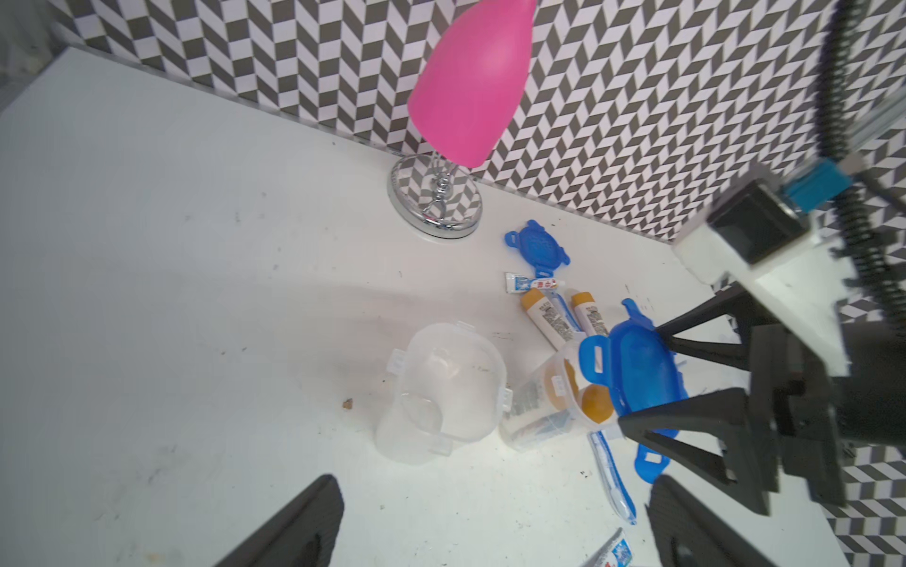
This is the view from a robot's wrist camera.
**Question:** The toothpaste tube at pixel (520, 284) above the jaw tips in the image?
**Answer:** yes

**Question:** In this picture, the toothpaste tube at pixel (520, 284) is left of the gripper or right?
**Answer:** right

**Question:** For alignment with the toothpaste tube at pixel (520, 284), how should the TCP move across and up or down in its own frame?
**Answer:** right: 6.1 centimeters, then down: 10.7 centimeters

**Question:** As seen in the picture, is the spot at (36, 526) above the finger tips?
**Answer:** no

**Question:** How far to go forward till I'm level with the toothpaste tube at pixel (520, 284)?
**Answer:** 38.6 centimeters

